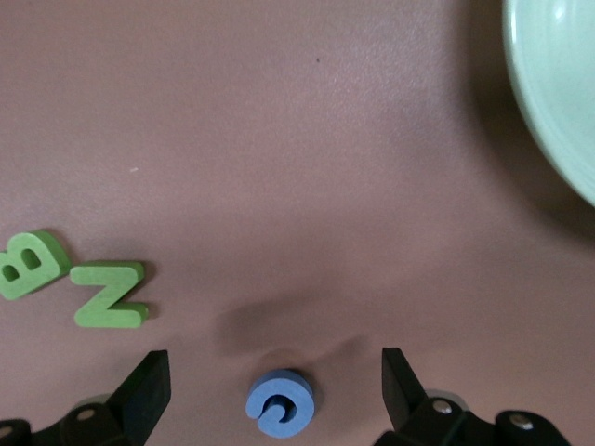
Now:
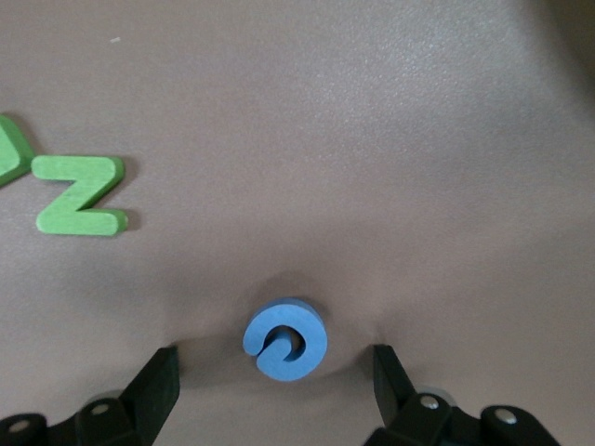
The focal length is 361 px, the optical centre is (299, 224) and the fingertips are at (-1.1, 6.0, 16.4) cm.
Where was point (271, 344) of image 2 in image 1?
[268, 409]
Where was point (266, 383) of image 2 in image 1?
[266, 437]
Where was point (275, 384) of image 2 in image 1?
[273, 437]
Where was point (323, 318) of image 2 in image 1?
[311, 384]
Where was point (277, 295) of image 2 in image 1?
[272, 368]
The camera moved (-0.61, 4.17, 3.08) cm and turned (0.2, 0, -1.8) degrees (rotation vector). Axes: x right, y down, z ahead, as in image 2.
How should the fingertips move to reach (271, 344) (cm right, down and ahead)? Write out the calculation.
Match in image 1: (268, 409)
Lens distortion: small
Without the rotation = (268, 409) rotated by (-0.2, 0, 1.8) degrees = (262, 410)
Shift in y = 410 − 344 = 66 px
Pixels from centre = 410 − 224 = 186 px
Depth = (focal length × move down − pixels from centre × move ahead) ÷ shift = (361 × 4.17 − 186 × 3.08) ÷ 66 = (1505.37 − 572.88) ÷ 66 = 932.49 ÷ 66 = 14.1 cm
Right of the camera = (x − centre x) × depth ÷ focal length = (271 − 299) × 14.1 ÷ 361 = -1.1 cm
Down from the camera = (y − centre y) × depth ÷ focal length = (344 − 224) × 14.1 ÷ 361 = 4.7 cm
Offset = (right, down, depth) − fingertips = (-1.1, 4.7, 14.1) − (-1.1, 6.0, 16.4) = (0.0, -1.3, -2.3) cm
Between the fingers? maybe
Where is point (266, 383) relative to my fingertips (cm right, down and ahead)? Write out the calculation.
Match in image 1: (266, 437)
Lens distortion: small
Without the rotation = (266, 437) rotated by (-0.2, 0, 1.8) degrees = (259, 438)
Shift in y = 438 − 383 = 55 px
Pixels from centre = 438 − 224 = 214 px
Depth = (focal length × move down − pixels from centre × move ahead) ÷ shift = (361 × 4.17 − 214 × 3.08) ÷ 55 = (1505.37 − 659.12) ÷ 55 = 846.25 ÷ 55 = 15.4 cm
Right of the camera = (x − centre x) × depth ÷ focal length = (266 − 299) × 15.4 ÷ 361 = -1.4 cm
Down from the camera = (y − centre y) × depth ÷ focal length = (383 − 224) × 15.4 ÷ 361 = 6.8 cm
Offset = (right, down, depth) − fingertips = (-1.4, 6.8, 15.4) − (-1.1, 6.0, 16.4) = (-0.3, 0.8, -1.0) cm
Between the fingers? yes
